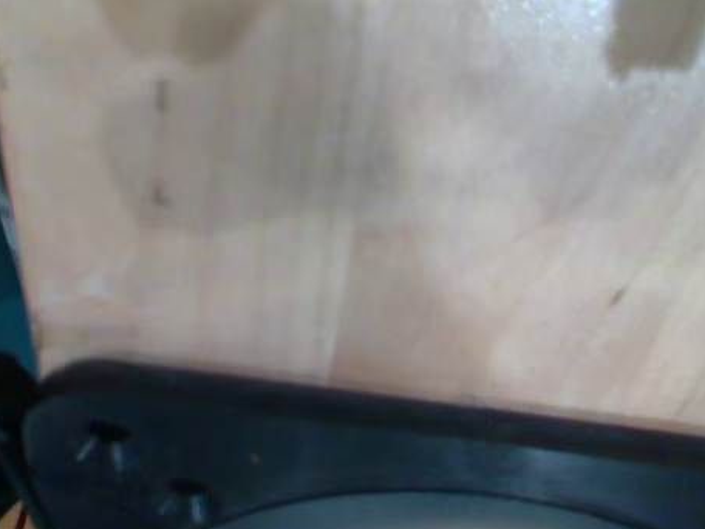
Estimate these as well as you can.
<question>At what distance from the camera does point (501, 276) appear in metres? Roughly is fine. Number only.</question>
<answer>0.11</answer>
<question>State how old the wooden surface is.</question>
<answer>Can't tell from the photo.</answer>
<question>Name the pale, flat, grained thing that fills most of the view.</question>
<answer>A wooden surface</answer>
<question>The black base plate seen at (436, 433) is how far from the camera in metres? Roughly is fine. Number only.</question>
<answer>0.13</answer>
<question>In three-dimensional space, how far apart are the black base plate seen at (436, 433) and point (436, 294) in metres? Roughly is fine. Number only.</question>
<answer>0.02</answer>
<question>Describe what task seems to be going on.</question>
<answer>No clear task is visible; the camera is just facing a mostly bare wooden surface.</answer>
